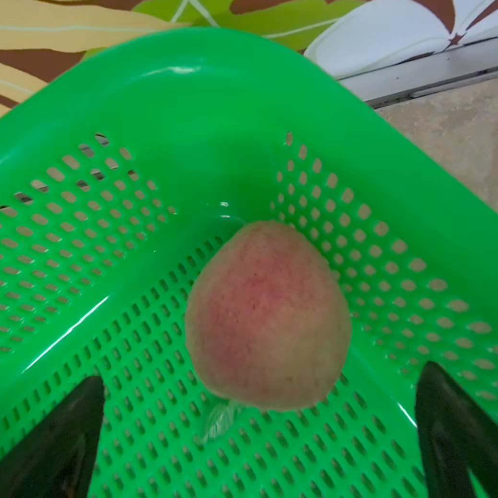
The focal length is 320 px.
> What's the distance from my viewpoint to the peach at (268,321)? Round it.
Estimated at 0.11 metres.
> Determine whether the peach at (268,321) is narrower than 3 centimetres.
no
